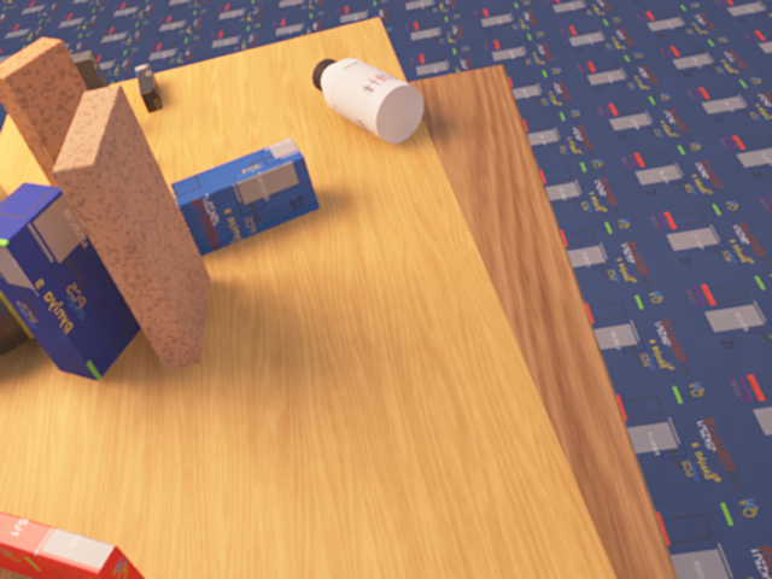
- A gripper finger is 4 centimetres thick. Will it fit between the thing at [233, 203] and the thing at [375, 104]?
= Yes
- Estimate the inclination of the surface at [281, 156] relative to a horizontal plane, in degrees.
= 0
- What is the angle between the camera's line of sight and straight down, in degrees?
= 47
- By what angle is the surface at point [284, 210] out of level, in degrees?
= 90
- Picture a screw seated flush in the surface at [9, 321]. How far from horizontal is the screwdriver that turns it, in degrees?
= 7
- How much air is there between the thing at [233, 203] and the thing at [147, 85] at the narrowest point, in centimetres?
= 21
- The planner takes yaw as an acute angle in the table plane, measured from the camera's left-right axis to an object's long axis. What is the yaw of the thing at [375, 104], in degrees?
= 52
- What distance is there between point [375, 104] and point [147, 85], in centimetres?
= 26
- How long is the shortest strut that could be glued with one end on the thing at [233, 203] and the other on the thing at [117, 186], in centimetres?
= 3
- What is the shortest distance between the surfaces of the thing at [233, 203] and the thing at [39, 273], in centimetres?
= 7
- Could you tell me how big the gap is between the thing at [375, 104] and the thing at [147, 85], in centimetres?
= 16
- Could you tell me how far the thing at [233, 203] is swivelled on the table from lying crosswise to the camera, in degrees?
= 23
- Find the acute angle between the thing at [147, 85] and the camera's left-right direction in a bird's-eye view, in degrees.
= 72
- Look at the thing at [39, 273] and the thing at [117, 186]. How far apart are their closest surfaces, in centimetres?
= 2
